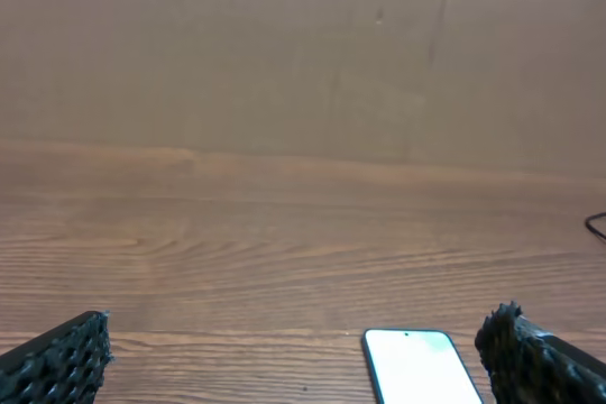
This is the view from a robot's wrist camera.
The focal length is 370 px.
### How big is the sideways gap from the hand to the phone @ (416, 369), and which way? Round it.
0.10 metres right

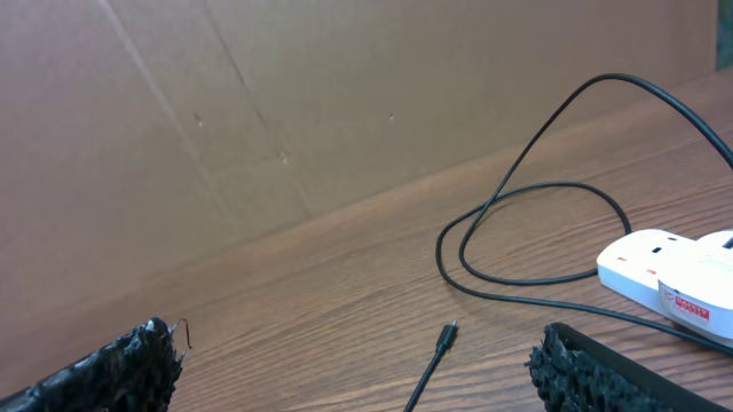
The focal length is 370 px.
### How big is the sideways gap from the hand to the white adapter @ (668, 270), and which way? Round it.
0.21 metres right

